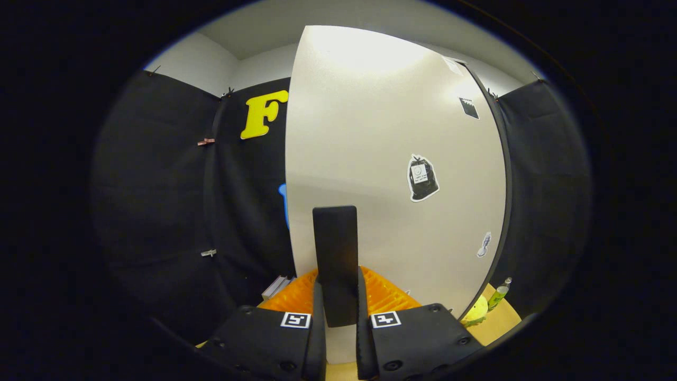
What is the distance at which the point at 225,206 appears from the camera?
27.57 inches

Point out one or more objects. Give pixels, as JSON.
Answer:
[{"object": "small green bottle", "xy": [499, 294]}, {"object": "cabinet door", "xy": [391, 159]}]

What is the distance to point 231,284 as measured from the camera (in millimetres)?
665

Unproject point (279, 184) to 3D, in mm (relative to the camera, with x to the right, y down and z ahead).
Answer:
(-276, -66, 725)

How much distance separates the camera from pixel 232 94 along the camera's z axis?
0.738 meters

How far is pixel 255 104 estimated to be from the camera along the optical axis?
2.406 ft

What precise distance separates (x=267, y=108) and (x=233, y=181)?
46.5cm

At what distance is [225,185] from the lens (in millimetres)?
707

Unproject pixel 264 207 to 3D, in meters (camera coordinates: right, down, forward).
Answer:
(-0.345, 0.052, 0.718)

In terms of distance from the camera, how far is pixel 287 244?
70.6 centimetres

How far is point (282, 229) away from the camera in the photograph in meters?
0.711

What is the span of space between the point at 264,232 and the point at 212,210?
0.318 metres

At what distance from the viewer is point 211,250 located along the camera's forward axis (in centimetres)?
65.1

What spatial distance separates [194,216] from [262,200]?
381 millimetres

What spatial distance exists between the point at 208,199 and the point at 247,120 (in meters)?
0.515
